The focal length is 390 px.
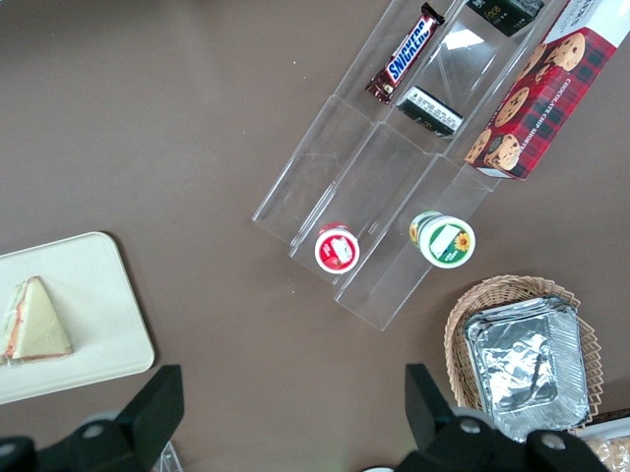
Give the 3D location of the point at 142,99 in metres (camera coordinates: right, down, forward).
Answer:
(-0.268, -0.200, 0.589)

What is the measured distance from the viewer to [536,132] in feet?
1.43

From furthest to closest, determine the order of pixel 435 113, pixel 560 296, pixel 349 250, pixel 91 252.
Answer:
pixel 91 252 → pixel 560 296 → pixel 435 113 → pixel 349 250

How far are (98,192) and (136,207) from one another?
6.1 cm

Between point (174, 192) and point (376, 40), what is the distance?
0.38m

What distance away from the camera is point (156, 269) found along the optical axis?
2.096ft

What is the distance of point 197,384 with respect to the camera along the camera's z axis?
0.67m

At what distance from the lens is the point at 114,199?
61.8cm

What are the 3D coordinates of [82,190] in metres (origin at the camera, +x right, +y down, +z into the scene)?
(-0.374, -0.067, 0.616)

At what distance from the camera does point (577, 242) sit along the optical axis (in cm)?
62.0

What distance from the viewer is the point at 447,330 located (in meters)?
0.60

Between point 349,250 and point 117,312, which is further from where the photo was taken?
point 117,312

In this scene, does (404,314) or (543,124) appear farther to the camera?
(404,314)

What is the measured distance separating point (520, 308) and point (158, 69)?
645 millimetres

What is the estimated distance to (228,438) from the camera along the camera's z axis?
2.262 ft

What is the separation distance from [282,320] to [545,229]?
44.4 centimetres

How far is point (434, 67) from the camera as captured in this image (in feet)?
1.85

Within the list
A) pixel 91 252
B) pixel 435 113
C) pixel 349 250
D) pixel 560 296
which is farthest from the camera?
pixel 91 252

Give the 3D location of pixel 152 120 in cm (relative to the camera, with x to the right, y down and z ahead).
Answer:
(-25.6, -17.1, 59.5)

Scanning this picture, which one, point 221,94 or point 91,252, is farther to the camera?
point 91,252

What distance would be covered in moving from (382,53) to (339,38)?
6.6 cm

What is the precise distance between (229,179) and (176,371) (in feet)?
1.64

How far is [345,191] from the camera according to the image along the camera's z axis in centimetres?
61.0
